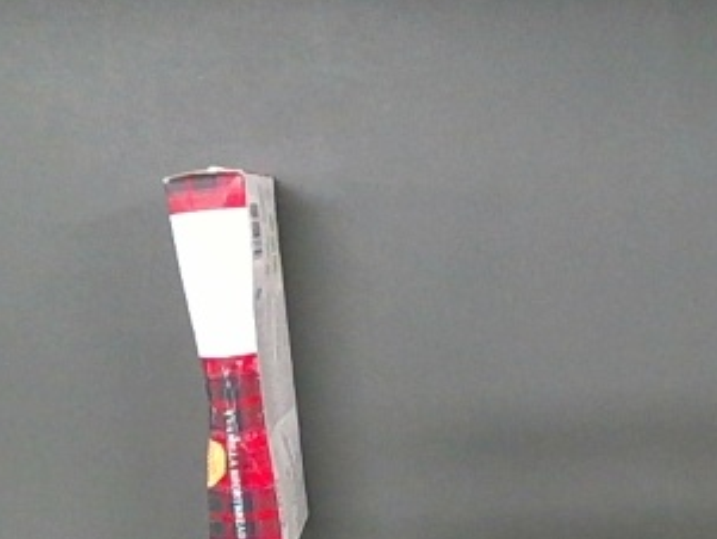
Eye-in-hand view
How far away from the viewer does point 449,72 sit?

51.2 cm.

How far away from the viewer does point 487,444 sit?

53.1 cm.

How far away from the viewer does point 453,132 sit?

51.5 cm.

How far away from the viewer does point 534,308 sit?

52.1 cm.

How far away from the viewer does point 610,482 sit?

52.8 cm.

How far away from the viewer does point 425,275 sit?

52.3 cm.

